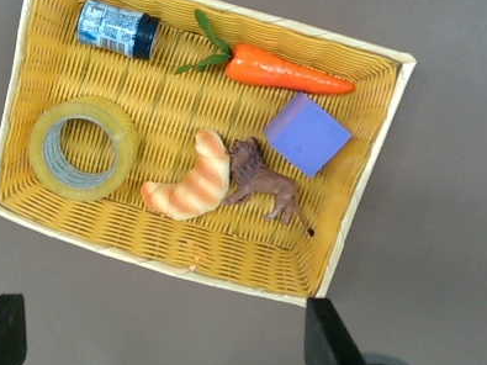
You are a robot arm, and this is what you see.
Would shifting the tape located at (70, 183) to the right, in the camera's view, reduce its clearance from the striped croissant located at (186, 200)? yes
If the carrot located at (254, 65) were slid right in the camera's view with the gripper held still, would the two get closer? no
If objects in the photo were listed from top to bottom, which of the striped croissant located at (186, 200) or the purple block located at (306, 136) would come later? the striped croissant
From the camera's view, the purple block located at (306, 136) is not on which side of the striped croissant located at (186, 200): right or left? left
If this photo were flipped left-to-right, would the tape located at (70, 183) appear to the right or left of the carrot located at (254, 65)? right
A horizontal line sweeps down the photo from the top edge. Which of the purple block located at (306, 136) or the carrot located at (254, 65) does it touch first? the carrot
